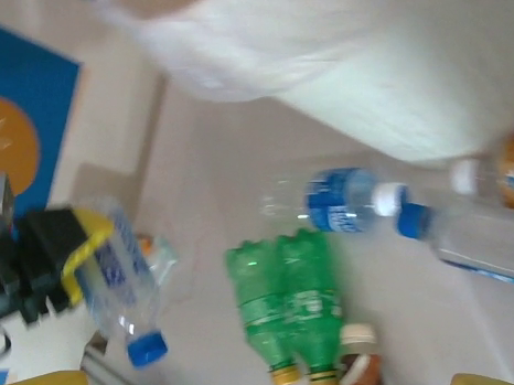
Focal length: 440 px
Q: Estimate depth: the blue cap seen at (146, 349).
A: 14.2 inches
B: 26.9 inches
A: A
Q: will need to grip the blue cap seen at (146, 349), how wide is it
A: 2.1 inches
B: 1.2 inches
A: B
